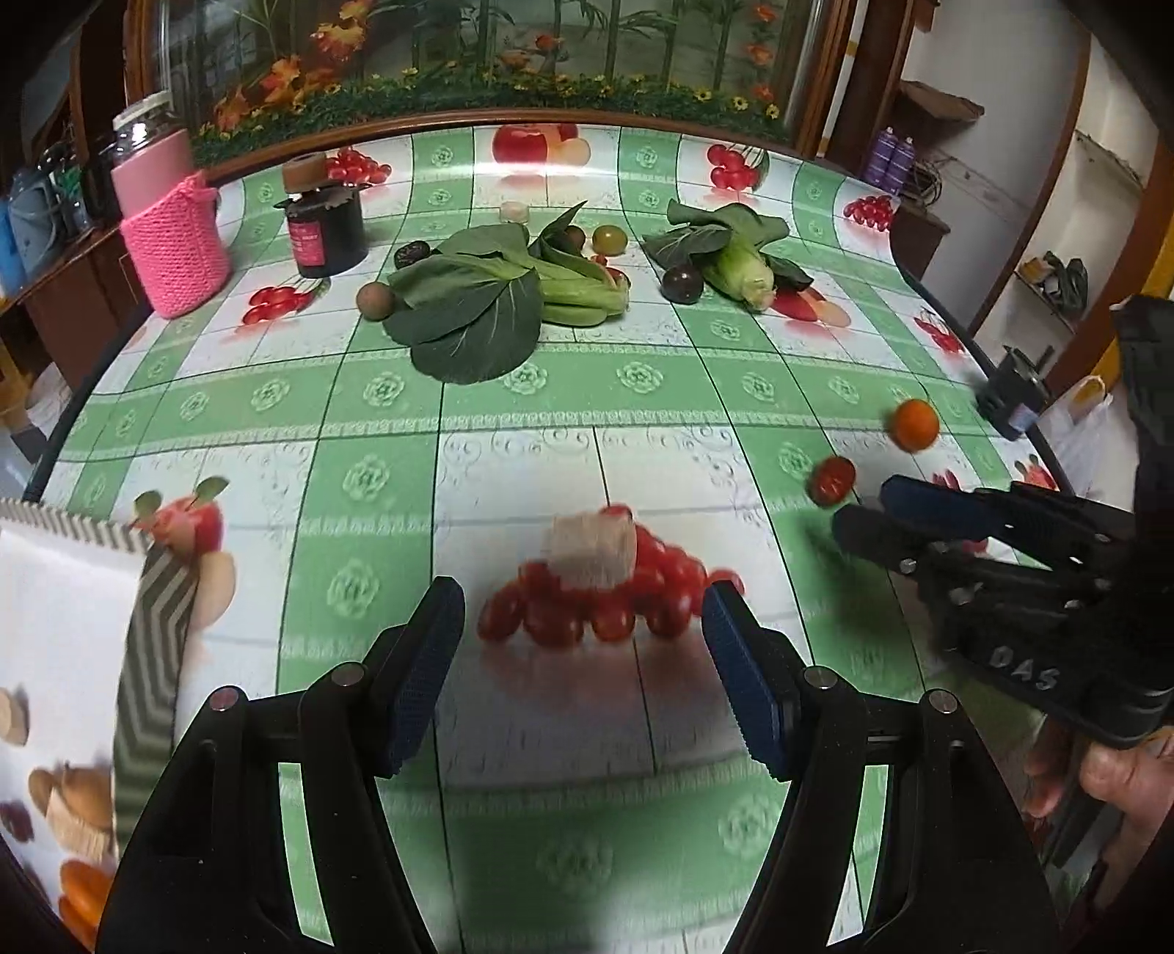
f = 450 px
width of the pale cut chunk at (x=589, y=551) in scene (millimetres):
29
camera depth of the pale cut chunk at (x=589, y=551) (millimetres):
136
